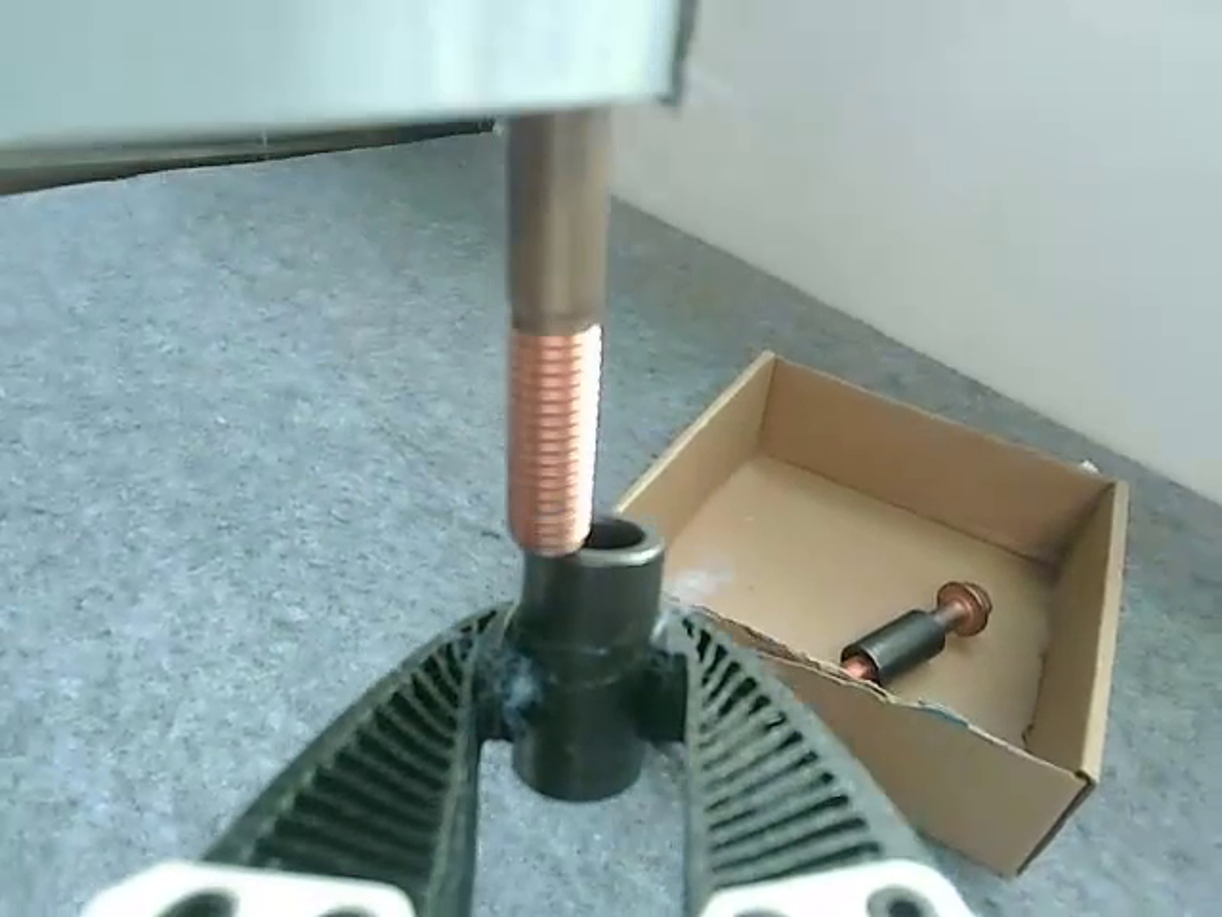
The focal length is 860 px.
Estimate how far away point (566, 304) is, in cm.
8.3
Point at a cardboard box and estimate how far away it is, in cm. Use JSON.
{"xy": [816, 505], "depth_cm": 37.3}
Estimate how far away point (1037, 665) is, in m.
0.314
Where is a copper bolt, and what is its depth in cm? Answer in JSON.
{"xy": [558, 151], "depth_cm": 7.9}
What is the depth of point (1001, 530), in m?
0.360
